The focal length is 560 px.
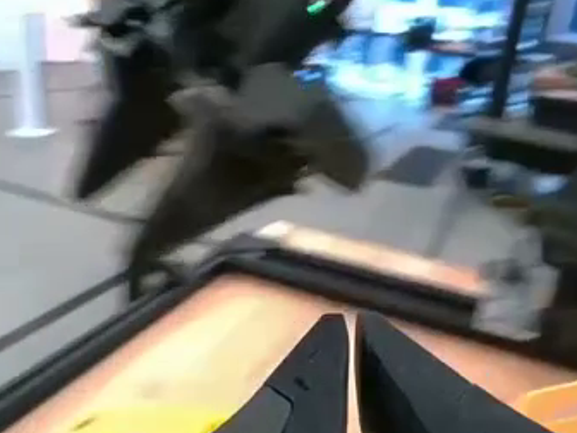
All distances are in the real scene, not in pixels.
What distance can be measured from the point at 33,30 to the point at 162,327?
5.01m

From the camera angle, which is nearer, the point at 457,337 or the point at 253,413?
the point at 253,413

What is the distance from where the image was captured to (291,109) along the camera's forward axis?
0.610ft

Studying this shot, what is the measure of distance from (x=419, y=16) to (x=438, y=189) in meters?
1.74

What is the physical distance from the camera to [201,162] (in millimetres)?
219

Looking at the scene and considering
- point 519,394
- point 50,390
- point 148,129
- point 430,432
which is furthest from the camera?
point 519,394

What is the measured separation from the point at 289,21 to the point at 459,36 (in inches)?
194.23

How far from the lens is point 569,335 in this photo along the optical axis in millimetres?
511

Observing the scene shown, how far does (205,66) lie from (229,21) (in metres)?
0.02

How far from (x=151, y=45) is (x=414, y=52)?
499.2 centimetres

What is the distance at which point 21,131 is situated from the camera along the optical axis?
468.0 cm

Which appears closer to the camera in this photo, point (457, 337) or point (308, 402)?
point (308, 402)

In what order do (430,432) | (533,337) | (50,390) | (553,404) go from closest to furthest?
(430,432) → (553,404) → (50,390) → (533,337)

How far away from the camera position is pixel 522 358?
1.706ft

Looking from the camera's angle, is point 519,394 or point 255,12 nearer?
point 255,12

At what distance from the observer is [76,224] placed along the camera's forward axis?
120.92 inches

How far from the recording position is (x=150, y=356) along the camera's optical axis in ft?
1.55

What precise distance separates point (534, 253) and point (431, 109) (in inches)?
183.58

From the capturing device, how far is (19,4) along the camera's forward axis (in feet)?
15.70

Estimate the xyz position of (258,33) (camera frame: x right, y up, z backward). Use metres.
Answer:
(-0.012, 0.076, -0.238)

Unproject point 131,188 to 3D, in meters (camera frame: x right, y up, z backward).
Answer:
(-1.021, 0.181, -3.663)

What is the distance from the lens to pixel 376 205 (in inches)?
141.81

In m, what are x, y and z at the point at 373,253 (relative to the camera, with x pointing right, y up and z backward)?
(0.110, -0.048, -0.719)
